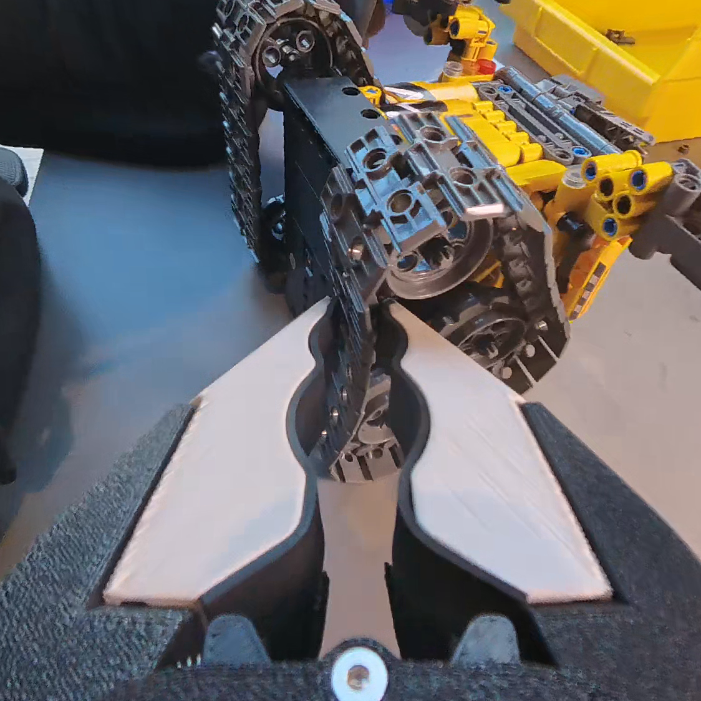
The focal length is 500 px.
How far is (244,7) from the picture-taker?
6.66 inches

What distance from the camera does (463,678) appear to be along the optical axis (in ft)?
0.167

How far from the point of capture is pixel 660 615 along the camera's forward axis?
0.196ft

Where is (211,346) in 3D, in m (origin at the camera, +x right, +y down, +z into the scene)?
(-0.064, -0.002, 0.239)

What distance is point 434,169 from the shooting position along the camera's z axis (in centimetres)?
11.2

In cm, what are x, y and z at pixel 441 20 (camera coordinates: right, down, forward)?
(3.8, -13.5, 20.4)

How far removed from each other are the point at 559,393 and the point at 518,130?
0.120m

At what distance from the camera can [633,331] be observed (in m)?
0.255

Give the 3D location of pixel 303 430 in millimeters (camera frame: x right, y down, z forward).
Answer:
(-9, 15, 98)

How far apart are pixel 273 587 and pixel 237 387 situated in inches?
1.64

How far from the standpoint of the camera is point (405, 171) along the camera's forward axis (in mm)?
118

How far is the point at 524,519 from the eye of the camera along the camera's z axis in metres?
0.072

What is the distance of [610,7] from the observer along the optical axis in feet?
1.554

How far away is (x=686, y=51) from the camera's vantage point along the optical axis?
302mm
